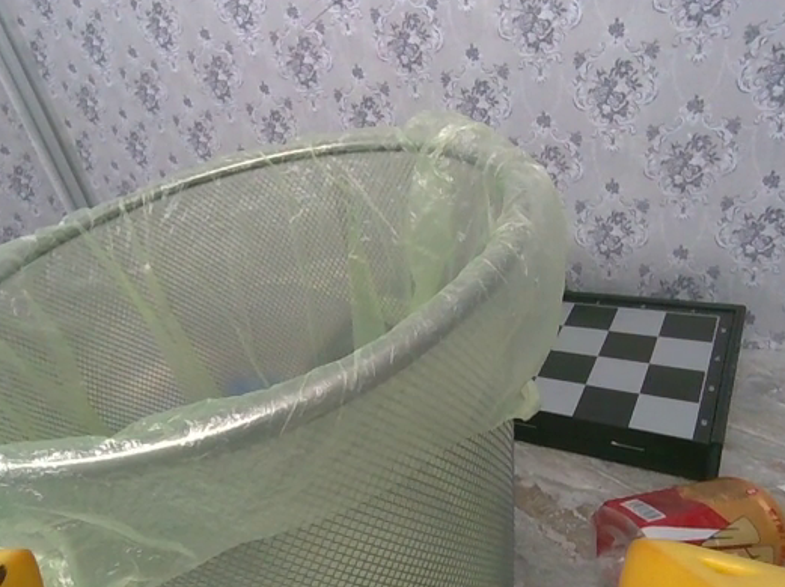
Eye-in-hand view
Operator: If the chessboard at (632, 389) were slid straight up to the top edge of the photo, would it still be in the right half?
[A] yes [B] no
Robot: A
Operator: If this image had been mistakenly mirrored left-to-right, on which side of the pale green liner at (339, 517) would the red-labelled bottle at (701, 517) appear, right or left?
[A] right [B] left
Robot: B
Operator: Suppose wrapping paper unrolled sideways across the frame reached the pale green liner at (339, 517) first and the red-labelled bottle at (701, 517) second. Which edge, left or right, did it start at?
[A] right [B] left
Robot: B
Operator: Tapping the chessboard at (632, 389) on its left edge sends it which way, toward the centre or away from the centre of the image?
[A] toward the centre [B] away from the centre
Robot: B
